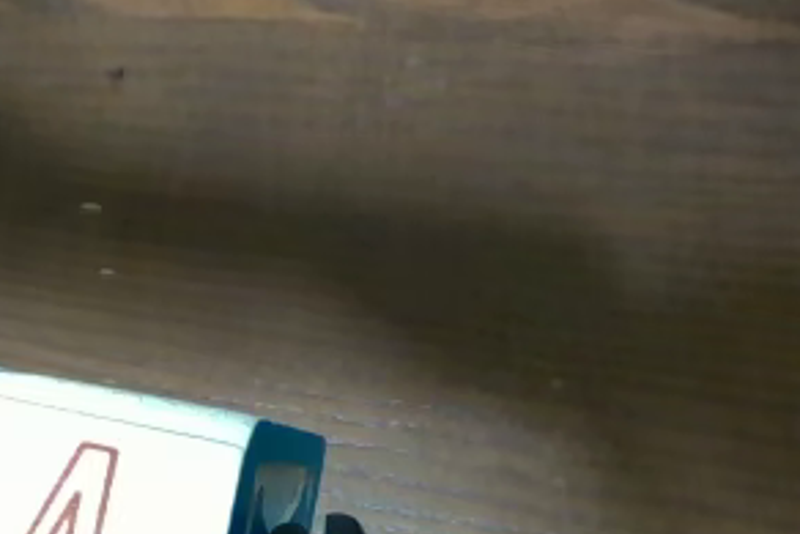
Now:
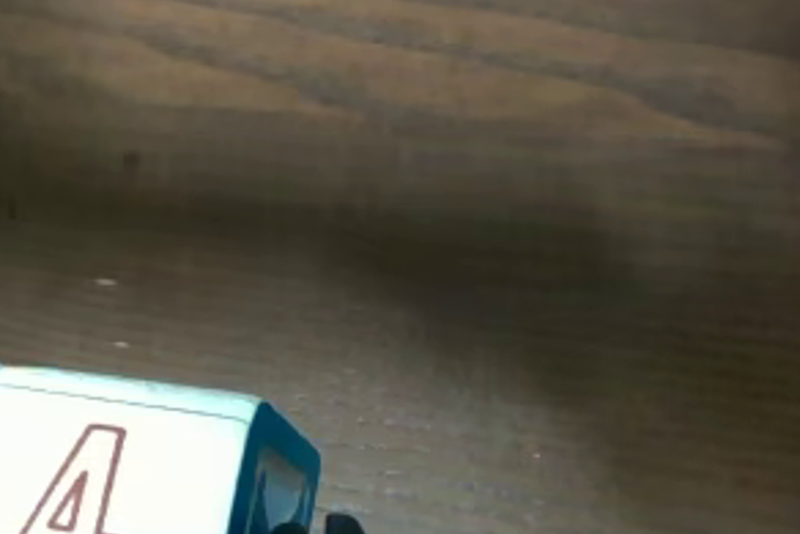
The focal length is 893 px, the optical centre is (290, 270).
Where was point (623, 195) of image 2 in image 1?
[652, 97]
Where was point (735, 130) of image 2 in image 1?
[779, 21]
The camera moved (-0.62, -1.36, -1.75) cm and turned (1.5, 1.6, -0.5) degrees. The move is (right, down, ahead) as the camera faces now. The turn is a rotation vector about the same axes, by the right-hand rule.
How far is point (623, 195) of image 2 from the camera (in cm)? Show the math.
In image 1: (652, 97)
Lens distortion: small
Without the rotation = (652, 97) rotated by (-1.5, -1.6, 0.5) degrees = (623, 126)
Parallax in y = 126 - 195 = -69 px
Pixels from centre = 126 - 270 = -144 px
Depth = (focal length × move down - pixels from centre × move ahead) / parallax = (893 × (-1.36) - (-144) × (-1.75)) / (-69) = (-1214.48 - 252) / (-69) = -1466.48 / (-69) = 21.3 cm
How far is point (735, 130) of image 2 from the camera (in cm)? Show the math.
In image 1: (779, 21)
Lens distortion: small
Without the rotation = (779, 21) rotated by (-1.5, -1.6, 0.5) degrees = (746, 54)
Parallax in y = 54 - 130 = -76 px
Pixels from centre = 54 - 270 = -216 px
Depth = (focal length × move down - pixels from centre × move ahead) / parallax = (893 × (-1.36) - (-216) × (-1.75)) / (-76) = (-1214.48 - 378) / (-76) = -1592.48 / (-76) = 21.0 cm
